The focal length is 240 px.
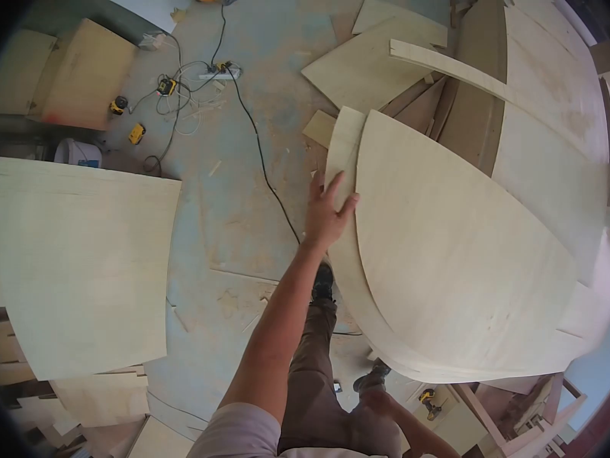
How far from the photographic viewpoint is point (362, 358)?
3.755 ft

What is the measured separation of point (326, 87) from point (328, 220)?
31.17 inches

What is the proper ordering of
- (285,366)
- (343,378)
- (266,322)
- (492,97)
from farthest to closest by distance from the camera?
(343,378) > (492,97) > (266,322) > (285,366)

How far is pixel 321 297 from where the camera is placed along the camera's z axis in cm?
105.8

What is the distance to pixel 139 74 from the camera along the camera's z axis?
3.161ft

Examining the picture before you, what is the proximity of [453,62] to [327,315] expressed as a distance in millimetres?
1025

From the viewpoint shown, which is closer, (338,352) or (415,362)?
(415,362)

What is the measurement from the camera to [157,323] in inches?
47.64

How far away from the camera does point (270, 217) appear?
1.067 meters

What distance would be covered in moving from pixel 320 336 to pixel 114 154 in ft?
5.072

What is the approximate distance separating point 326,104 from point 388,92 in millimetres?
301

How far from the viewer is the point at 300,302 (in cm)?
40.0

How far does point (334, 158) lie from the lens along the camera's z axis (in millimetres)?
498

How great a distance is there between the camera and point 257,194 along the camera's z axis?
3.471 feet

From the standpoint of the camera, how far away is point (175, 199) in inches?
42.94

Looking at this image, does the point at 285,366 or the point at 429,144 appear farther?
the point at 429,144

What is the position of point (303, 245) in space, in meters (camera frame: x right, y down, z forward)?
(-0.004, 0.031, 0.454)

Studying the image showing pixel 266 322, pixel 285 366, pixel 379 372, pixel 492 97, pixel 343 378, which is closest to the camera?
pixel 285 366

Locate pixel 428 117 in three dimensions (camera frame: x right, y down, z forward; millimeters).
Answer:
(590, -537, 924)

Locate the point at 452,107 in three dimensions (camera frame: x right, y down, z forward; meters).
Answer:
(0.668, -0.557, 0.811)

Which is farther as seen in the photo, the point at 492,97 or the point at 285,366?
the point at 492,97

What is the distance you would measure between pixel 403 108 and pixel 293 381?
115.3 cm

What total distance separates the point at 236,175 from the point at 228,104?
0.367 metres
